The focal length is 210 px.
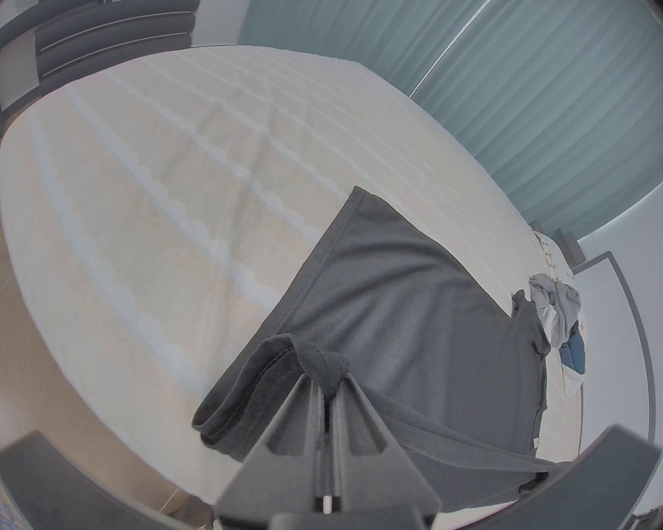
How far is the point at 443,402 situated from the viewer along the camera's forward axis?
0.170 meters

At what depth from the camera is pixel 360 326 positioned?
176 millimetres

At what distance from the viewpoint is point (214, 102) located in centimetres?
22.5

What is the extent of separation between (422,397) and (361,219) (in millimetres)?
194

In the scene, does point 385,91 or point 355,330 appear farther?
point 385,91

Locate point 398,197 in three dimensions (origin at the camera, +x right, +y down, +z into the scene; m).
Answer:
(0.105, -0.105, 0.309)

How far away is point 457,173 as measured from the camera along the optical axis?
0.566 meters

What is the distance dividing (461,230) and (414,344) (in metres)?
0.290

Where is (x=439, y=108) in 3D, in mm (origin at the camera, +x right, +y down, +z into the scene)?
(655, -944, 995)

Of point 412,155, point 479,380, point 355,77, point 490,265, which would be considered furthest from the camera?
point 355,77

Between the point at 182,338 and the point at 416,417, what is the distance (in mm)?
194

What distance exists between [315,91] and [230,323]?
0.496m

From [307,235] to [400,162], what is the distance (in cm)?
29.8

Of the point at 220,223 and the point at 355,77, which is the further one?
the point at 355,77

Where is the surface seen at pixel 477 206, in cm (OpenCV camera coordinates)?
(41.9, -16.7, 51.4)

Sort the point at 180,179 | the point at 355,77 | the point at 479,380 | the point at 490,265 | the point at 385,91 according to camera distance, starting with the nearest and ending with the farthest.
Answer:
the point at 180,179, the point at 479,380, the point at 490,265, the point at 355,77, the point at 385,91

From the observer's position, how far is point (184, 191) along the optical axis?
15.8 cm

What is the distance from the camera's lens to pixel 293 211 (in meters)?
0.204

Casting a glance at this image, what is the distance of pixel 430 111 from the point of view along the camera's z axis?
3.399 feet

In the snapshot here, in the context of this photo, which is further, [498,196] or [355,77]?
[498,196]

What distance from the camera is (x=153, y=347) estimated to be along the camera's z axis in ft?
0.337

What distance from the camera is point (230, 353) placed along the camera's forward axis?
0.413 ft

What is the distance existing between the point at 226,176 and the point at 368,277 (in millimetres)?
174
